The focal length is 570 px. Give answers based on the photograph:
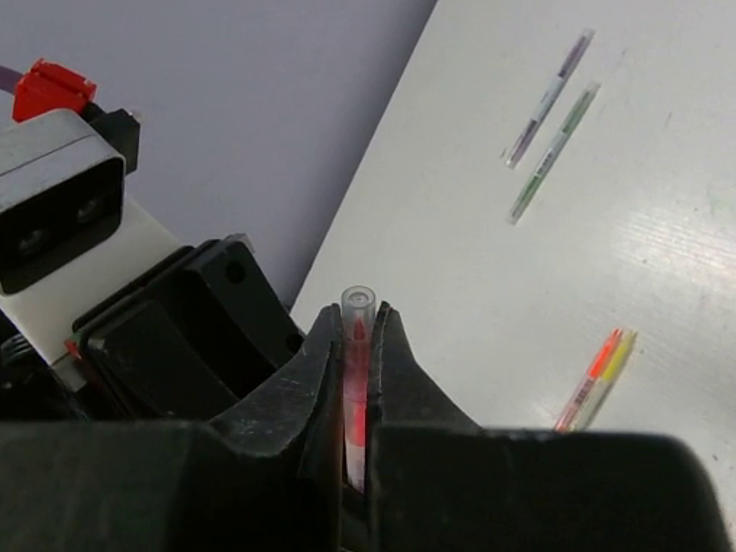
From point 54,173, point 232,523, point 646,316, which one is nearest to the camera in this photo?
point 232,523

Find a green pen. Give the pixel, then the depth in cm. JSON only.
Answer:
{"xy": [555, 152], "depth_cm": 54.4}

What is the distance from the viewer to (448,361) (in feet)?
1.922

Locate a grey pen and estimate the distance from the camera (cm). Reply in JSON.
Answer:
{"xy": [545, 106], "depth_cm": 56.5}

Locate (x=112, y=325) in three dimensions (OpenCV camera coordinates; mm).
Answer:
(-76, 15, 171)

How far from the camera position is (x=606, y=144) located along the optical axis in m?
0.509

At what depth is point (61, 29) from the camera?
55.8 centimetres

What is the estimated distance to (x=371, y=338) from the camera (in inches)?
4.86

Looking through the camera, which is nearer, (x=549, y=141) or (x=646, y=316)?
(x=646, y=316)

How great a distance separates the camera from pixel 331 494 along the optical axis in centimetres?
7.4

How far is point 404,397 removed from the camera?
3.48 inches

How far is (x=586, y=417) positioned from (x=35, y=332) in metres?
0.415

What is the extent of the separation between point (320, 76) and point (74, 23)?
285 millimetres

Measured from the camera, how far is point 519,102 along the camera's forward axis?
593 mm

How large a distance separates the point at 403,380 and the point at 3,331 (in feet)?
0.626

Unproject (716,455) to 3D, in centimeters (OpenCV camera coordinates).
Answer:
(24.5, 12.6, 39.6)

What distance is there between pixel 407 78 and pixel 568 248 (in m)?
0.347

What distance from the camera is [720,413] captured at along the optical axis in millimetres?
399

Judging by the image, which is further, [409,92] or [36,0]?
[409,92]
